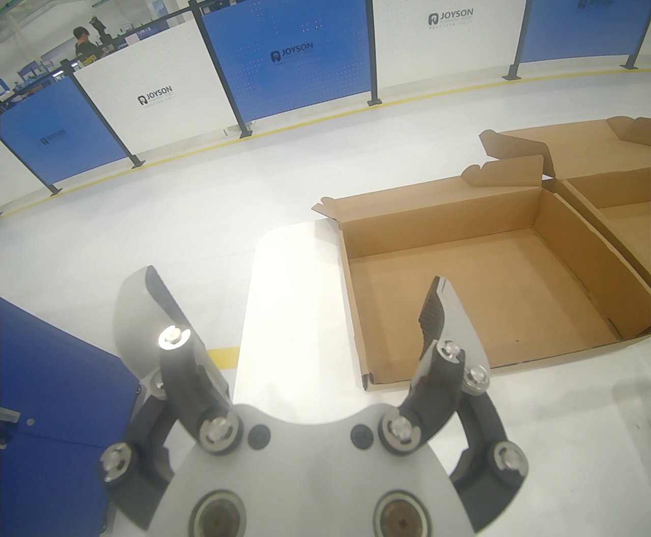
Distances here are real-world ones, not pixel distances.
How far is the spot at pixel <275, 250> located from the spot at pixel <564, 430>? -> roughly 0.45 meters
Which one is less deep in the scene, the spot at pixel <275, 250> or the spot at pixel <519, 27>? -> the spot at pixel <275, 250>
Depth to the spot at pixel <564, 430>, please. -> roughly 0.22 meters
